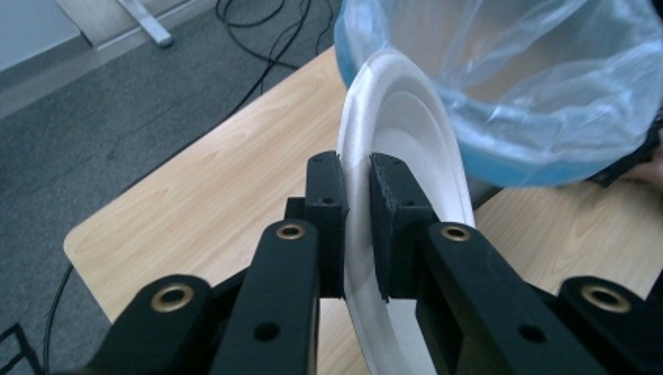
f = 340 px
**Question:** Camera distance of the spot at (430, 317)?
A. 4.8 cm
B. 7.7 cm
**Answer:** B

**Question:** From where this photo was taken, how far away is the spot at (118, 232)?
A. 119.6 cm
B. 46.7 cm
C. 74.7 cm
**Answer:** B

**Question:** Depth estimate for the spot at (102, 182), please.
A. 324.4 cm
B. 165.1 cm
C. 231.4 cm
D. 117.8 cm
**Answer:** D

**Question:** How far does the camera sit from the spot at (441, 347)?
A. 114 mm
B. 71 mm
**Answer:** B

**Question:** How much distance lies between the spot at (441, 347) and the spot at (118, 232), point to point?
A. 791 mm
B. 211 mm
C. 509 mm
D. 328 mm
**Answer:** C

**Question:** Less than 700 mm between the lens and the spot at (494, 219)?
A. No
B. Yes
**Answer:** B

